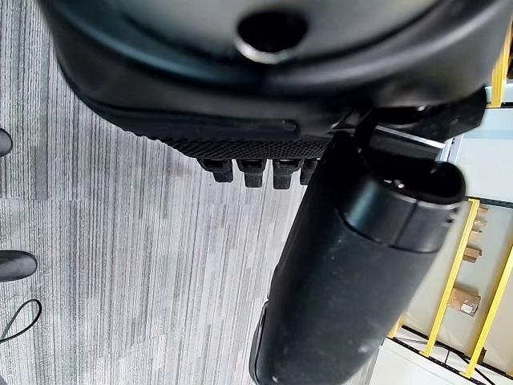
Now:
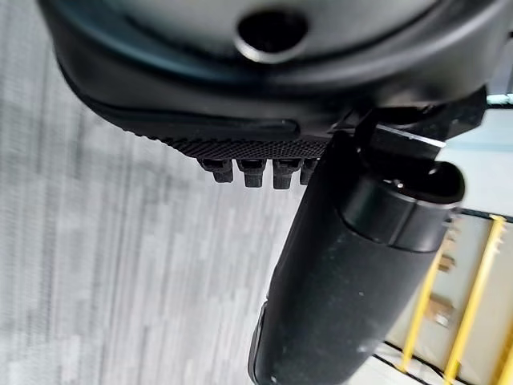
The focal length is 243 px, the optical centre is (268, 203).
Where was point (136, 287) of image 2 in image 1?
[202, 295]
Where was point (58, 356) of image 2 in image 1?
[151, 351]
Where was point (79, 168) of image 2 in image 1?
[164, 211]
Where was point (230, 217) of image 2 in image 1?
[269, 231]
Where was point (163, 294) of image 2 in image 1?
[221, 299]
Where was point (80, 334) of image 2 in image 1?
[165, 333]
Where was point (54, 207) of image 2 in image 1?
[148, 242]
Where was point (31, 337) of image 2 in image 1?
[134, 338]
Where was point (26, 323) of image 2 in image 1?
[131, 328]
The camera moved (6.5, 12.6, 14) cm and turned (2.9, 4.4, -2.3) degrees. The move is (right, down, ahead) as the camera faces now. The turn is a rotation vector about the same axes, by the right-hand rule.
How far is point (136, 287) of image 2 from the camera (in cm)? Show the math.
Match in image 1: (202, 295)
Lens distortion: small
With the camera's turn undone = (202, 295) rotated by (-2.9, -4.4, 2.3) degrees = (176, 309)
Parallax in x = 176 - 136 = 40 px
Pixels from centre = 176 - 268 = -92 px
Depth = (focal length · move right - pixels from centre · move ahead) / parallax = (243 · 6.5 - (-92) · 14) / 40 = (1579.5 - (-1288)) / 40 = 2867.5 / 40 = 71.7 cm
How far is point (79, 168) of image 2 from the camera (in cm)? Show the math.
Match in image 1: (164, 211)
Lens distortion: small
With the camera's turn undone = (164, 211) rotated by (-2.9, -4.4, 2.3) degrees = (140, 219)
Parallax in x = 140 - 79 = 61 px
Pixels from centre = 140 - 268 = -128 px
Depth = (focal length · move right - pixels from centre · move ahead) / parallax = (243 · 6.5 - (-128) · 14) / 61 = (1579.5 - (-1792)) / 61 = 3371.5 / 61 = 55.3 cm
